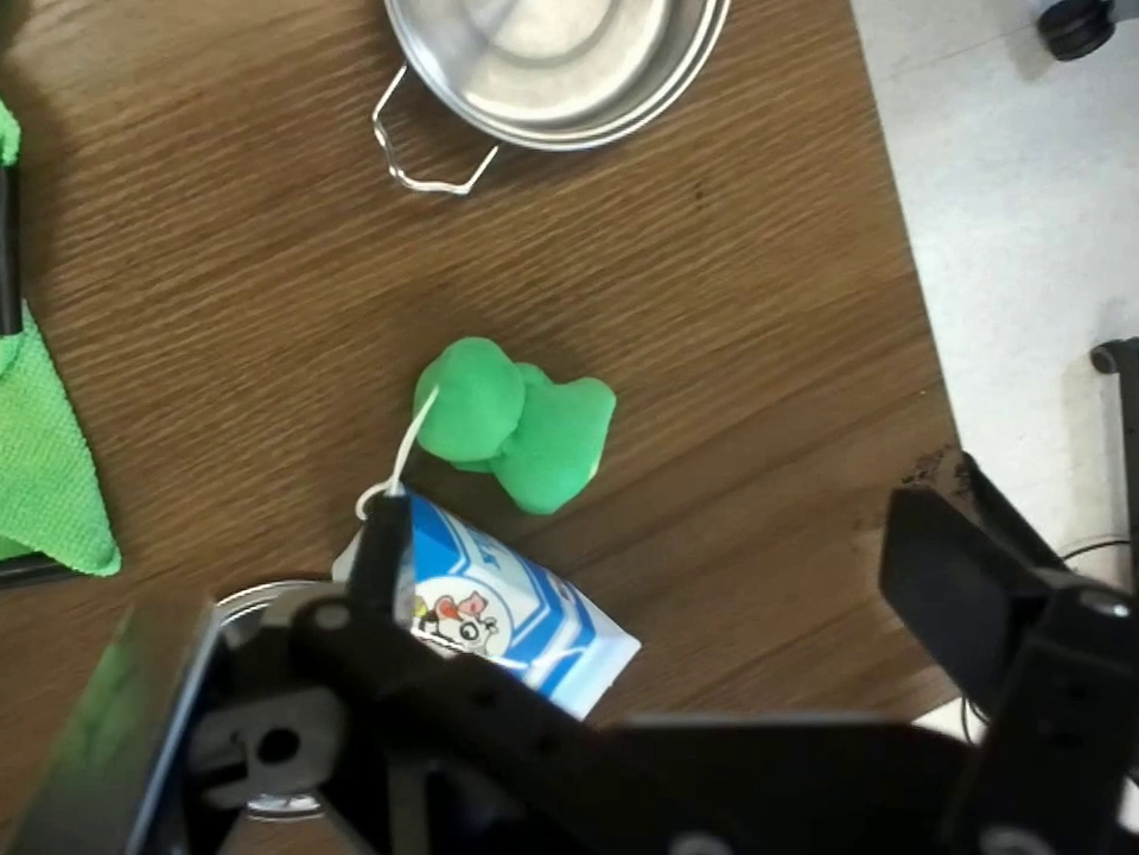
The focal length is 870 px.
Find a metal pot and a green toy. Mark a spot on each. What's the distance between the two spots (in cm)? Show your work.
Metal pot: pixel (555, 73), depth: about 26.2 cm
Green toy: pixel (519, 425), depth: about 26.6 cm
Difference across the image: about 10.7 cm
Depth difference = 26.6 - 26.2 = 0.4 cm
Straight-line distance = sqrt(difference across the image^2 + depth difference^2) = sqrt(10.7^2 + 0.4^2) = 10.7 cm
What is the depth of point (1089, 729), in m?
0.087
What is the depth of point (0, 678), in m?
0.294
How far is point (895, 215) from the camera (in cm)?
30.3
